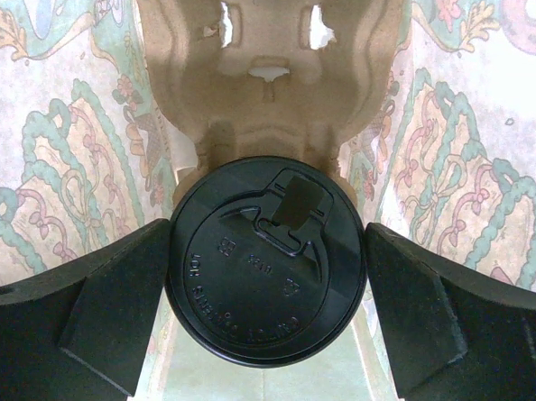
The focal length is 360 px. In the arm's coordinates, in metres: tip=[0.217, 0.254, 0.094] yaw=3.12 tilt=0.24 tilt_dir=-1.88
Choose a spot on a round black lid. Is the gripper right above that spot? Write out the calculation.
Round black lid: at (266, 281)
Spot straight below the gripper: (266, 228)
Offset right in the picture ≈ -0.002 m
Offset up in the picture ≈ -0.007 m
Picture right, in the arm's axes = (cos(yaw), sin(yaw)) = (cos(3.12), sin(3.12)) = (-1.000, 0.022)
Picture up, in the arm's axes = (-sin(yaw), cos(yaw)) = (-0.022, -1.000)
Move = offset right × picture right + offset up × picture up = -0.002 × (-1.000, 0.022) + (-0.007) × (-0.022, -1.000) = (0.002, 0.007) m
Goal = tip + move = (0.217, 0.254) + (0.002, 0.007) = (0.219, 0.261) m
Length of the move = √(0.002² + 0.007²) = 0.007 m
Lined up (within 0.02 m)? 0.007 < 0.02, so yes
